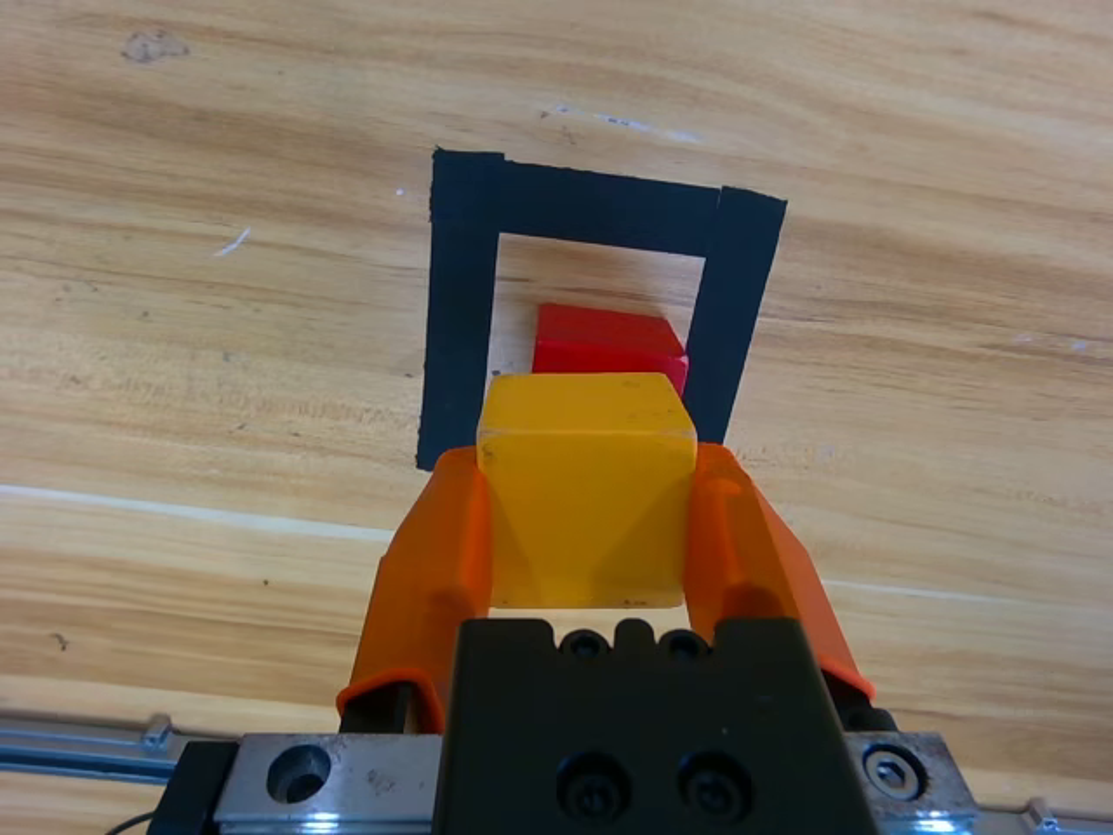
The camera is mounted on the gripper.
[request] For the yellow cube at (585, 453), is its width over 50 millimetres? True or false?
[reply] False.
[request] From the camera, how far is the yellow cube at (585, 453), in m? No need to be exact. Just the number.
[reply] 0.13
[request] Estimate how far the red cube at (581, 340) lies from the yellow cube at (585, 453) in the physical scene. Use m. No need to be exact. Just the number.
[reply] 0.06
